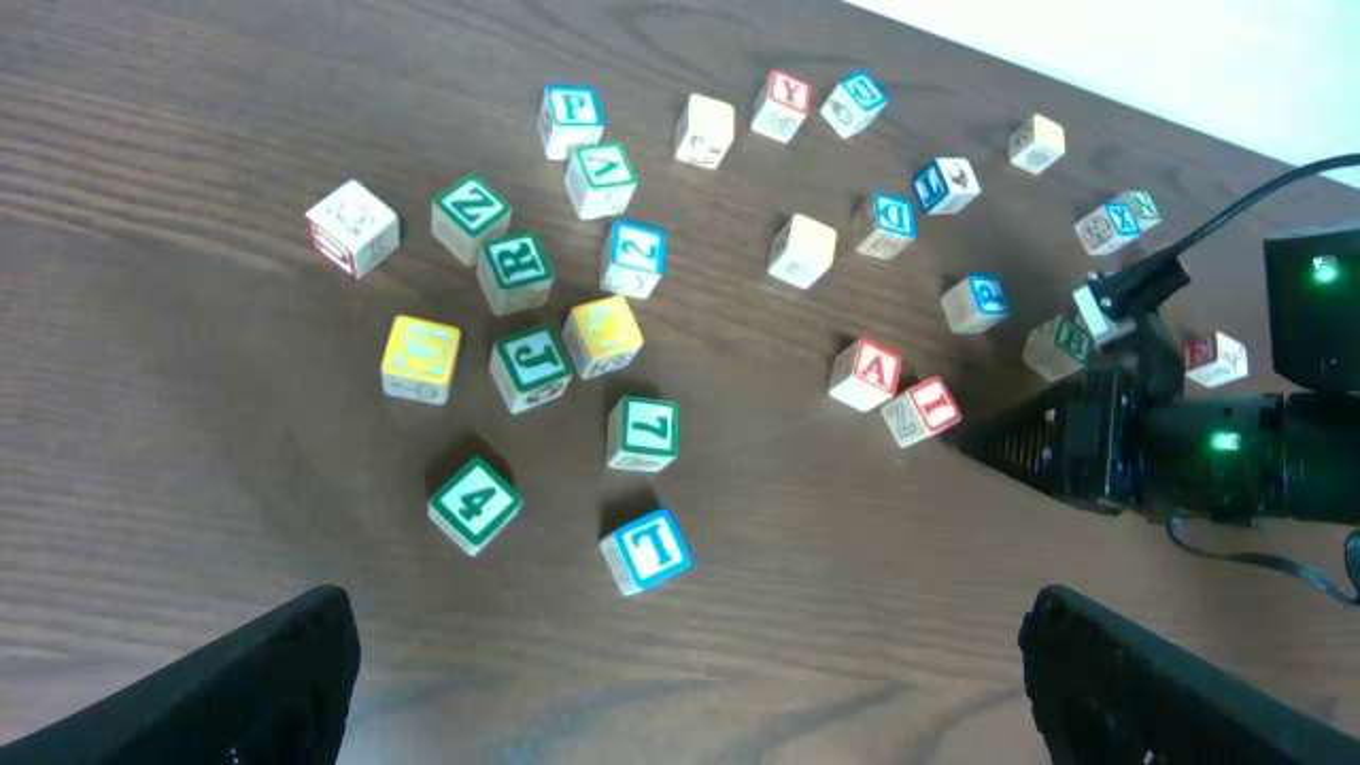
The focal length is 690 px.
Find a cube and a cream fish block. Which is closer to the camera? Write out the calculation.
Cube: at (421, 341), depth ~ 32.2 cm
Cream fish block: at (804, 243), depth ~ 42.3 cm
Compare the depths: 32.2 < 42.3
Answer: cube
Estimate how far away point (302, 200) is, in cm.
35.8
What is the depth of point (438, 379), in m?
0.32
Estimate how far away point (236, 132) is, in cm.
35.9
